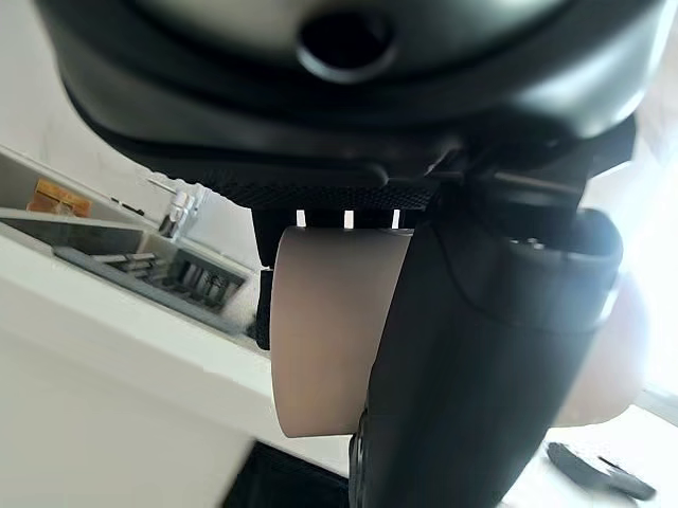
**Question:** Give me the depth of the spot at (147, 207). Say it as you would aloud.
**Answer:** Eighty-two centimetres

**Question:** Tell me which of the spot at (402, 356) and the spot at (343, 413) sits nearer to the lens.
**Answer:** The spot at (402, 356)

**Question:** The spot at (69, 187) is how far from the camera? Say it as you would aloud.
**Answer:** Seventy-one centimetres

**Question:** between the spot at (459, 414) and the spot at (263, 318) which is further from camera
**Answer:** The spot at (263, 318)

